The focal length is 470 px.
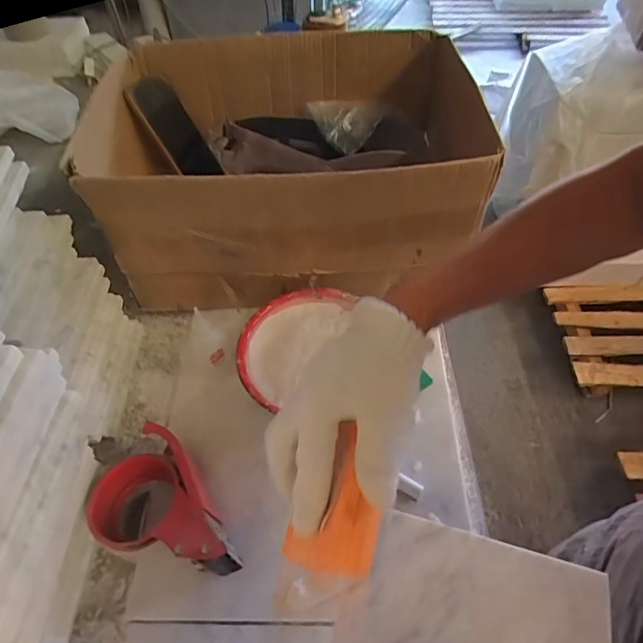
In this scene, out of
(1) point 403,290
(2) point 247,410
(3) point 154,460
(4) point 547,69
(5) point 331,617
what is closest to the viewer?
(1) point 403,290

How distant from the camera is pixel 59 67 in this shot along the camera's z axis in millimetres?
1090

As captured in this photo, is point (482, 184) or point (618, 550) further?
point (482, 184)

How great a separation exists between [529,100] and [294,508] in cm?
141.0

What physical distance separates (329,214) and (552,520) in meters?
1.068

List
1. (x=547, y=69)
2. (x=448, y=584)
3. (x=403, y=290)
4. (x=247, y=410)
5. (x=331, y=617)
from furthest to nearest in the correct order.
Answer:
(x=547, y=69)
(x=247, y=410)
(x=331, y=617)
(x=403, y=290)
(x=448, y=584)

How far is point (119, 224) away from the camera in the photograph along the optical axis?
48.6cm

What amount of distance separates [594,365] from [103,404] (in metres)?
1.263

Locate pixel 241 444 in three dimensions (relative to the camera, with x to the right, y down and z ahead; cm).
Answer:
(-8.5, 13.1, 50.1)

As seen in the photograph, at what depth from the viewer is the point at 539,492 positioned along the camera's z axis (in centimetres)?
120.4

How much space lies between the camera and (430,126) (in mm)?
897

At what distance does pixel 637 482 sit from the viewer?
1113mm

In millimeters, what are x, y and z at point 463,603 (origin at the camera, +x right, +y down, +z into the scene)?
(84, 167, 277)

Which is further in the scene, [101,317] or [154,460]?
[101,317]

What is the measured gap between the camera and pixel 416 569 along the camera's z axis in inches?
11.50

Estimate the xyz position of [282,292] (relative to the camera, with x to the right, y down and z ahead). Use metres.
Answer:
(-0.047, -0.035, 0.575)

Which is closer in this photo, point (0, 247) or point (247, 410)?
point (0, 247)

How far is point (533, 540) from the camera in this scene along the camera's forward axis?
3.766 feet

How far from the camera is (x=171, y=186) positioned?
45.1 cm

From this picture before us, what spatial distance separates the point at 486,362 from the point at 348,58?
0.907m

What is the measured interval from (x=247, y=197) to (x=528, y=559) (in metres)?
0.377

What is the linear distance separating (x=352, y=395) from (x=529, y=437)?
114.8 centimetres

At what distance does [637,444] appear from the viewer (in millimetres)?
1276
